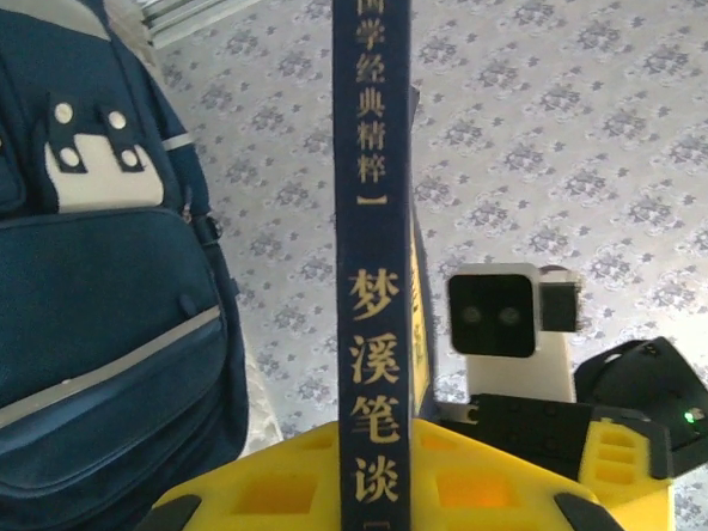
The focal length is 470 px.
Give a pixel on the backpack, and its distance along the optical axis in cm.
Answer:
(86, 282), 31.6 cm

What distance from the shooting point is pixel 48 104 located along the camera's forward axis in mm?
343

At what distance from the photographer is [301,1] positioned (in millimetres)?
675

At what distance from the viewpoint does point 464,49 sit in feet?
2.11

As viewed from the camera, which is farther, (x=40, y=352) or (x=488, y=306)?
(x=40, y=352)

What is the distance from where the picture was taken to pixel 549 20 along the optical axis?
0.63 m

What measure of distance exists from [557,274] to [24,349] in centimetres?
28.3

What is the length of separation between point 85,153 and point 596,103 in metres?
0.60

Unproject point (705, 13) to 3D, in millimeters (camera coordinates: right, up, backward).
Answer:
(454, 325, -599)

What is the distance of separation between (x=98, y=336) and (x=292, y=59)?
51.2 centimetres

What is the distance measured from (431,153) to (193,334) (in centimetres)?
41.4

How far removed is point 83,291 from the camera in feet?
1.02

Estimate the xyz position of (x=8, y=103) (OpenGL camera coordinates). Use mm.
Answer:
(-233, 109, -317)

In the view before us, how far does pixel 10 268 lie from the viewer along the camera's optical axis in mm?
271

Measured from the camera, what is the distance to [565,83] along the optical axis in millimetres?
626

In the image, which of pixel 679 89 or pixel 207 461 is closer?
pixel 207 461

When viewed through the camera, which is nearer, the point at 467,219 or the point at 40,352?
the point at 40,352

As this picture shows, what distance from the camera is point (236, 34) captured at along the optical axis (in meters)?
0.69
